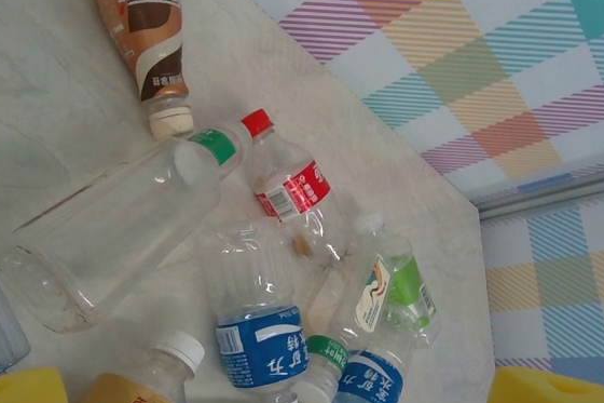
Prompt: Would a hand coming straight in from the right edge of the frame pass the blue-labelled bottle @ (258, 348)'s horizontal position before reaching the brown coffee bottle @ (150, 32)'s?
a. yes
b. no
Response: a.

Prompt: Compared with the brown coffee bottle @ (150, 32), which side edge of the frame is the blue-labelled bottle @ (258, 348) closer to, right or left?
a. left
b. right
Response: b.

